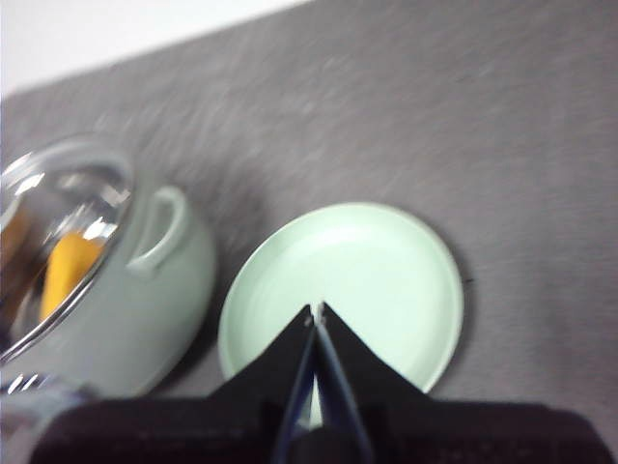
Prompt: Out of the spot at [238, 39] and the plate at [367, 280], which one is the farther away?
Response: The spot at [238, 39]

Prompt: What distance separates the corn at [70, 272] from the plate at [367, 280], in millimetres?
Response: 268 mm

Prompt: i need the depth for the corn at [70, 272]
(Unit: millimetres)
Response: 397 mm

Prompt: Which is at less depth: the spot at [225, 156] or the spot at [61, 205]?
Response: The spot at [61, 205]

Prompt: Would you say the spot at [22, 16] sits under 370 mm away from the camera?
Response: No

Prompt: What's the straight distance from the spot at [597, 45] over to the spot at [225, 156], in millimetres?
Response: 427 mm

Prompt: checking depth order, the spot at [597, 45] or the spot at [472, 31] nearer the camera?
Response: The spot at [597, 45]

